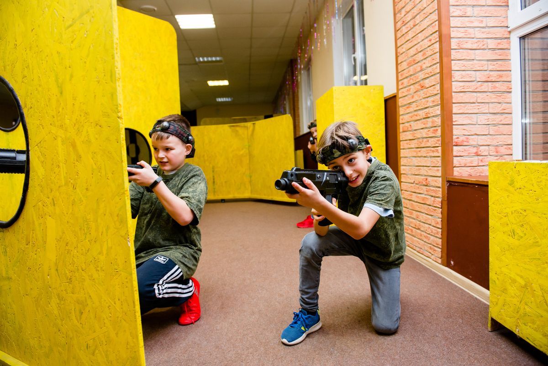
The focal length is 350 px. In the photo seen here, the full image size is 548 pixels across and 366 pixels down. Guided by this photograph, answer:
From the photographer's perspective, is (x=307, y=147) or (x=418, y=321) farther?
(x=307, y=147)

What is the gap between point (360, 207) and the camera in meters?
1.50

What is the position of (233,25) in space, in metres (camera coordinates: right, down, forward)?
(-0.67, -2.62, 5.75)

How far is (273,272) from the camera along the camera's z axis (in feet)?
7.68

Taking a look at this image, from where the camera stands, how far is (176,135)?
1.54 metres

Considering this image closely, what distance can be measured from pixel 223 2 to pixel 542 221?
484cm

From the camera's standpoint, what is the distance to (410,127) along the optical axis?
2504mm

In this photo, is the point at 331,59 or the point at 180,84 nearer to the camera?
the point at 331,59

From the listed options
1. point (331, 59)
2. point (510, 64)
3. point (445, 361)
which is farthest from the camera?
point (331, 59)

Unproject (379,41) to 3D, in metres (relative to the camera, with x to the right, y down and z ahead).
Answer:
(0.96, -1.30, 3.17)

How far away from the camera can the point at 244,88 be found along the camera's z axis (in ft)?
35.9

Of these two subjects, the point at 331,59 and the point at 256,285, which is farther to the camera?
the point at 331,59

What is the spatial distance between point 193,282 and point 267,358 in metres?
0.60

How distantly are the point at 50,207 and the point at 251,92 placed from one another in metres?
11.1

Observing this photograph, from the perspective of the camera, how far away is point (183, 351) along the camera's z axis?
142 cm

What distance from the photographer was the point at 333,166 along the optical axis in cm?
143

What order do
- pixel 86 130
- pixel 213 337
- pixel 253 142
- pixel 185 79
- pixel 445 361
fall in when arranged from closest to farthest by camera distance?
pixel 86 130 < pixel 445 361 < pixel 213 337 < pixel 253 142 < pixel 185 79

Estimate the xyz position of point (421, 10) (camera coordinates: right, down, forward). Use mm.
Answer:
(969, -1129, 2270)

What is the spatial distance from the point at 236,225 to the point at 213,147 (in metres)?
2.49

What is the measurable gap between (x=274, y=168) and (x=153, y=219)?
404cm

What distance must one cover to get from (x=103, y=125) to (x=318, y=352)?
1133mm

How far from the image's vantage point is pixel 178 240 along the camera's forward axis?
63.2 inches

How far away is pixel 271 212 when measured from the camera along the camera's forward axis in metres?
4.91
